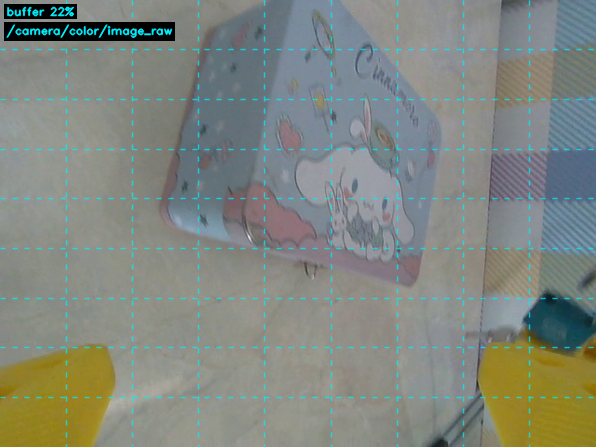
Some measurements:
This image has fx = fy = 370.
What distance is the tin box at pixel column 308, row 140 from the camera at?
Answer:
169mm
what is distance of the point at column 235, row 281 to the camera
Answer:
239mm
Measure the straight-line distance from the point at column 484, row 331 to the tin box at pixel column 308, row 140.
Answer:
693mm
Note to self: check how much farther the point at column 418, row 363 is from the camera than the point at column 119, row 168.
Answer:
280mm
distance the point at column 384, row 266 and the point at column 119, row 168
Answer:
161mm
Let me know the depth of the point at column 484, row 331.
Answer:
703mm
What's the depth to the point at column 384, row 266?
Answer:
230mm
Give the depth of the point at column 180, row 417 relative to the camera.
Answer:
214mm
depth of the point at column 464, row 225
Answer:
556mm
